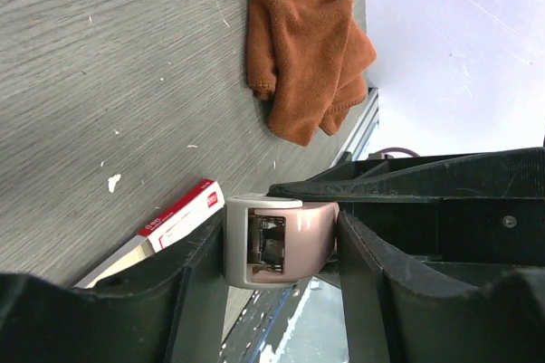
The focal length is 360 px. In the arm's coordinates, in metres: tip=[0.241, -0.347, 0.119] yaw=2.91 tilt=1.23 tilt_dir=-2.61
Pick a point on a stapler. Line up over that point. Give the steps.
Stapler: pixel (281, 239)
Where the gripper would land: (114, 190)
Offset right in the image ~ -0.032 m (measured parallel to the ground, though from here the point appears right of the landing spot)
Offset up in the image ~ 0.003 m
Image right, in the arm's axes = (cos(yaw), sin(yaw)) = (cos(2.91), sin(2.91)) = (-0.973, 0.230)
Image up, in the arm's axes = (-sin(yaw), cos(yaw)) = (-0.230, -0.973)
Move = offset right * image right + offset up * image up = -0.032 * (-0.973, 0.230) + 0.003 * (-0.230, -0.973) = (0.030, -0.010) m
Target = tip + move = (0.241, -0.347) + (0.030, -0.010) = (0.271, -0.357) m
Length of the move = sqrt(0.030**2 + (-0.010)**2) = 0.032 m
Lined up before moving (within 0.02 m)? 0.032 >= 0.02, so no
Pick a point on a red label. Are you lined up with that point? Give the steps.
Red label: pixel (212, 200)
Where the gripper would land: (114, 190)
Offset right in the image ~ 0.071 m
Offset up in the image ~ -0.020 m
Image right, in the arm's axes = (cos(yaw), sin(yaw)) = (cos(2.91), sin(2.91)) = (-0.973, 0.230)
Image up, in the arm's axes = (-sin(yaw), cos(yaw)) = (-0.230, -0.973)
Move = offset right * image right + offset up * image up = 0.071 * (-0.973, 0.230) + (-0.020) * (-0.230, -0.973) = (-0.064, 0.036) m
Target = tip + move = (0.241, -0.347) + (-0.064, 0.036) = (0.177, -0.311) m
Length of the move = sqrt((-0.064)**2 + 0.036**2) = 0.073 m
Lined up (within 0.02 m)? 0.073 >= 0.02, so no
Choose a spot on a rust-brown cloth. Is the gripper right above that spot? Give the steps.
Rust-brown cloth: pixel (310, 53)
Where the gripper would land: (114, 190)
Offset right in the image ~ 0.165 m
Offset up in the image ~ 0.092 m
Image right, in the arm's axes = (cos(yaw), sin(yaw)) = (cos(2.91), sin(2.91)) = (-0.973, 0.230)
Image up, in the arm's axes = (-sin(yaw), cos(yaw)) = (-0.230, -0.973)
Move = offset right * image right + offset up * image up = 0.165 * (-0.973, 0.230) + 0.092 * (-0.230, -0.973) = (-0.182, -0.052) m
Target = tip + move = (0.241, -0.347) + (-0.182, -0.052) = (0.059, -0.399) m
Length of the move = sqrt((-0.182)**2 + (-0.052)**2) = 0.189 m
Lined up (within 0.02 m)? 0.189 >= 0.02, so no
